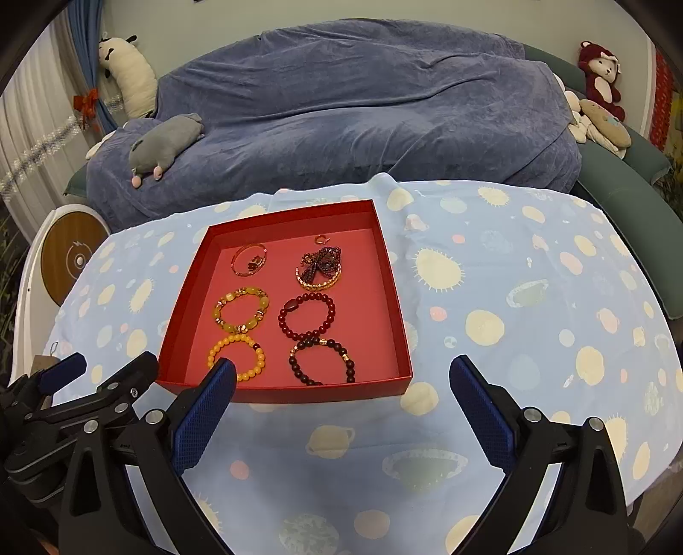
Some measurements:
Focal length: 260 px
1. which one closer to camera, the spot at <463, 452> or the spot at <473, 240>?
I'd say the spot at <463, 452>.
2. which one closer to camera, the spot at <413, 162> or the spot at <367, 370>?
I'd say the spot at <367, 370>.
3. which one closer to camera, the spot at <211, 263> or the spot at <474, 488>?
I'd say the spot at <474, 488>.
